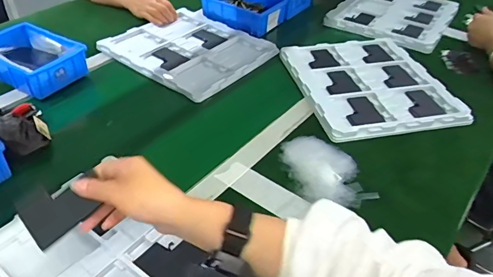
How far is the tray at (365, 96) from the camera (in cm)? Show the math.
Edge pixels: (281, 48), (473, 120)
Actual span ~ 42.4 cm
Span in the image = sqrt((473 - 281)**2 + (120 - 48)**2) = 205 px
Focal length ~ 410 px
Distance from the camera = focal length * actual span / span in the image = 410 * 42.4 / 205 = 84.8 cm
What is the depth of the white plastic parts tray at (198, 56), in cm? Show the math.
Edge pixels: (97, 42), (278, 51)
Actual span ~ 41.7 cm
Span in the image = sqrt((278 - 97)**2 + (51 - 42)**2) = 181 px
Distance from the camera = focal length * actual span / span in the image = 410 * 41.7 / 181 = 94.5 cm
